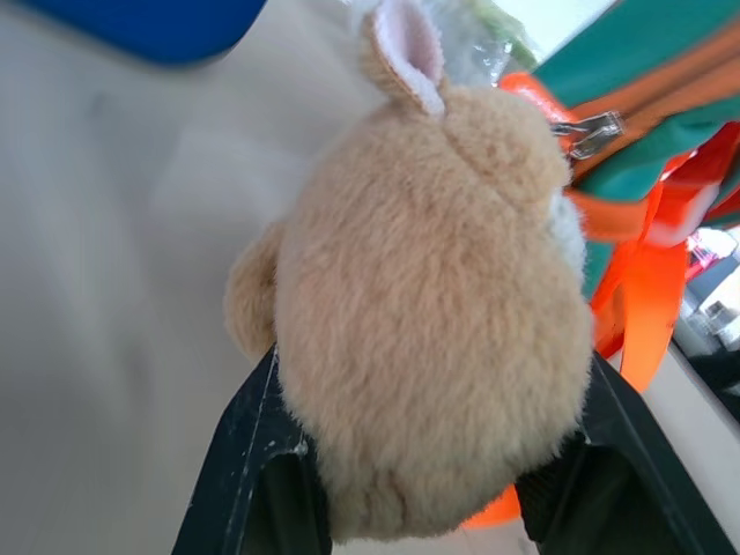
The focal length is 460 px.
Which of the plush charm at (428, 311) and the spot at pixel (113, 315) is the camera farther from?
the spot at pixel (113, 315)
